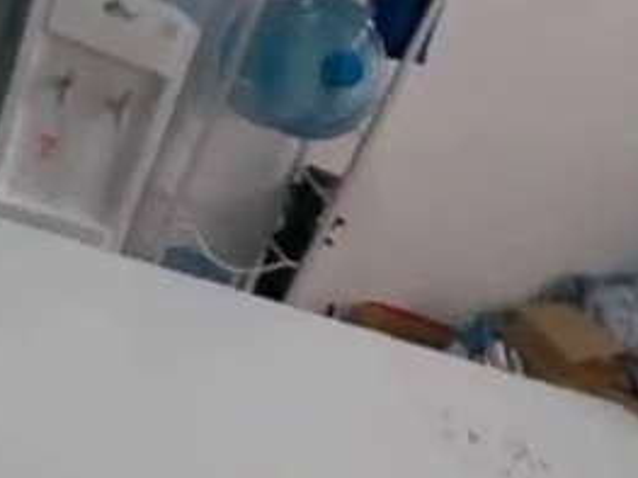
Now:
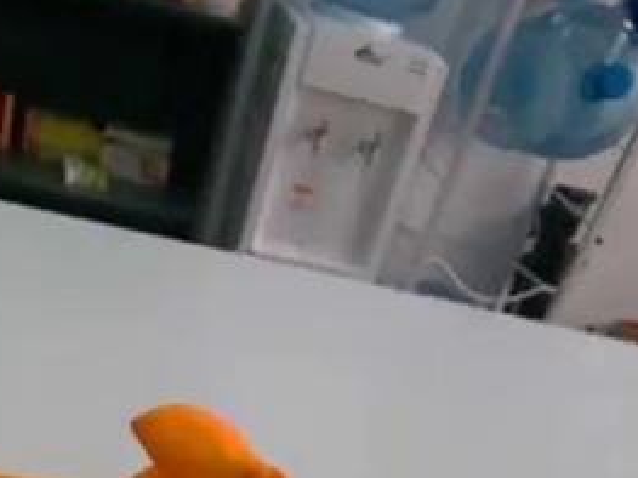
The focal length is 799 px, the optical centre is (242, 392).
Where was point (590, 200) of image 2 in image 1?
[334, 182]
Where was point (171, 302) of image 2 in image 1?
out of view
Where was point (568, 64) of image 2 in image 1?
[315, 48]
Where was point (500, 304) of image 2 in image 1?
[252, 277]
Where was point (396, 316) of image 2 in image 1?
[49, 261]
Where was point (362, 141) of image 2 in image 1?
[111, 97]
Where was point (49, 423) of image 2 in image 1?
out of view
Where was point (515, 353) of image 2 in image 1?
[167, 306]
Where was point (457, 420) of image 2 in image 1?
[75, 364]
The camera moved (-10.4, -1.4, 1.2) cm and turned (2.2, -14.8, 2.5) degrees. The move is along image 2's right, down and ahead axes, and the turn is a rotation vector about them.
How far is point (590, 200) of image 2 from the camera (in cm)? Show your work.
Match in image 1: (334, 182)
Lens distortion: small
Without the rotation = (334, 182) rotated by (-2.2, 14.8, -2.5) degrees = (543, 194)
Disparity in x = 543 - 590 = -47 px
Pixels from centre = 543 - 242 = 301 px
Depth = (focal length · move right - pixels from centre · move ahead) / disparity = (799 · (-10.4) - 301 · 1.2) / (-47) = (-8309.6 - 361.2) / (-47) = -8670.8 / (-47) = 184.5 cm
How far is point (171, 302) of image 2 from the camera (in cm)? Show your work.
Match in image 1: out of view, so can't triangulate
Estimated depth ≈ 51.5 cm
